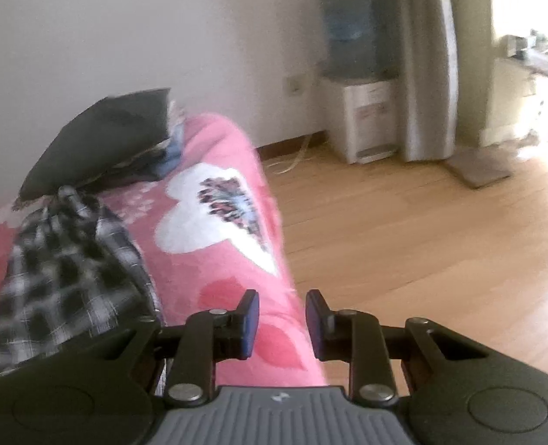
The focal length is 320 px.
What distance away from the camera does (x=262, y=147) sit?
1.499m

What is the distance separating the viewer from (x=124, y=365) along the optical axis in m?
0.062

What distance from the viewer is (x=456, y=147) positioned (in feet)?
4.380

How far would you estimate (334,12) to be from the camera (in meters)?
1.073

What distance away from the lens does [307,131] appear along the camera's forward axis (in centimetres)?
150.6

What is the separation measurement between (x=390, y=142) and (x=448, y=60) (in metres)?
0.481

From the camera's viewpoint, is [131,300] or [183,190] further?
[183,190]

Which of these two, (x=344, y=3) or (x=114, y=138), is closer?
(x=114, y=138)

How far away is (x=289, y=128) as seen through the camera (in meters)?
1.481

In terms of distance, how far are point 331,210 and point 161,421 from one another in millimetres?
1127

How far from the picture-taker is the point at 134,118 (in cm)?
46.2

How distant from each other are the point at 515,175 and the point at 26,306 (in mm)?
1616

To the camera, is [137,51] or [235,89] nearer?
[137,51]

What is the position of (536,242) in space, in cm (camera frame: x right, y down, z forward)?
(89.9, 6.6, 83.8)

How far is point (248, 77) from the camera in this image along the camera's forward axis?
4.272 ft

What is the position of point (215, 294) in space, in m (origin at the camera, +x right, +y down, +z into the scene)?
(-0.052, 0.064, 0.278)

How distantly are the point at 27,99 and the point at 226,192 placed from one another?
1.311 metres

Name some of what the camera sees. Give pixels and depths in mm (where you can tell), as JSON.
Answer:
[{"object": "water dispenser", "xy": [357, 97]}, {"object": "curtain", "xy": [426, 54], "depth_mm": 1033}, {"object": "black-and-white plaid shirt", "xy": [66, 275], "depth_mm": 304}, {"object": "pink flowered bed", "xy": [227, 223], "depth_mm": 370}]
